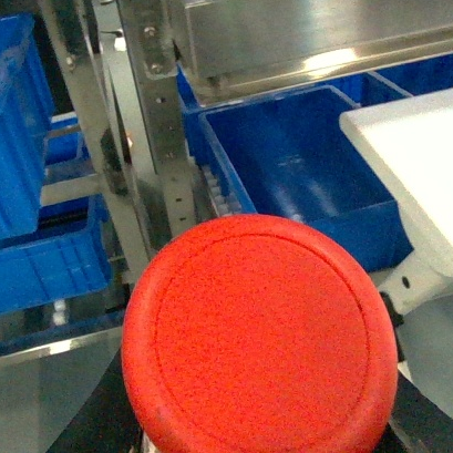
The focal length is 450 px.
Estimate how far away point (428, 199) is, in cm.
43.7
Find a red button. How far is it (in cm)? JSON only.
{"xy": [260, 338], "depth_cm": 6.5}
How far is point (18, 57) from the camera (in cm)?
52.3
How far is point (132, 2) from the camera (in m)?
0.51
